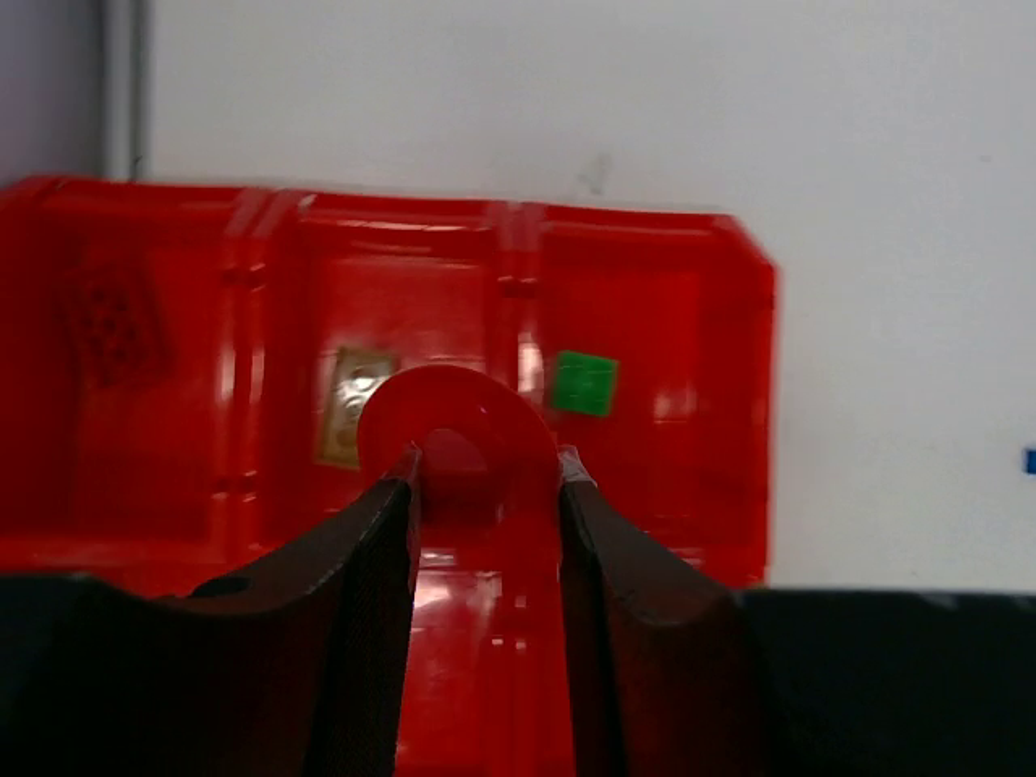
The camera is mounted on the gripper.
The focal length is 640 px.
Can I get the width of the green square block at column 585, row 379?
[A] 1.7 cm [B] 3.2 cm [C] 0.9 cm
-> B
From where this photo was taken, how far away is the green square block at column 585, row 379?
[A] 34.5 cm [B] 57.5 cm [C] 160.4 cm [D] 96.1 cm
-> A
